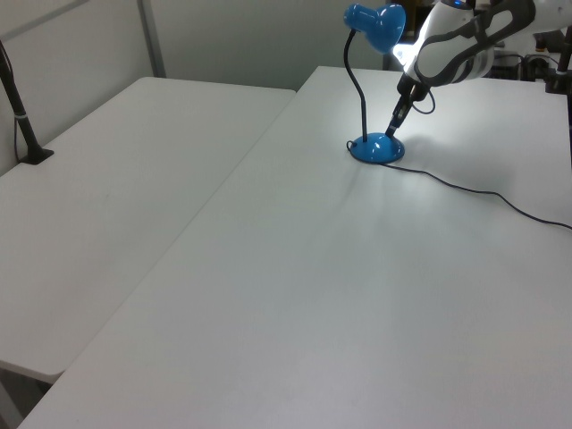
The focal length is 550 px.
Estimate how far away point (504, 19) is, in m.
0.986
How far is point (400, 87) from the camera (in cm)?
129.5
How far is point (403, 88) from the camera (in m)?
1.288
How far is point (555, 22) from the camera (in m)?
0.971
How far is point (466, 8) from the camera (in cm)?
114.8
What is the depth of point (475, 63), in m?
1.124
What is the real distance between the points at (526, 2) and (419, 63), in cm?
22.9
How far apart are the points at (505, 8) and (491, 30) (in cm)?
4.4
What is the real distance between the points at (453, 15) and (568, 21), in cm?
24.3
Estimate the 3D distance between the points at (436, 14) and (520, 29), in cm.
22.5
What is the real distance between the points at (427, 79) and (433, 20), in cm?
14.8
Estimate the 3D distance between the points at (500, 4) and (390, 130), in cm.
45.0
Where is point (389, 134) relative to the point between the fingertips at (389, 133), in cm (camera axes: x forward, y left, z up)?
-1.3, 0.2, -0.4
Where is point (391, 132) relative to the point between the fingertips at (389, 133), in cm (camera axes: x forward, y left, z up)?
-1.8, -0.1, 0.0
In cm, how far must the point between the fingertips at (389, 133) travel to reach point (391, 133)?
1.9
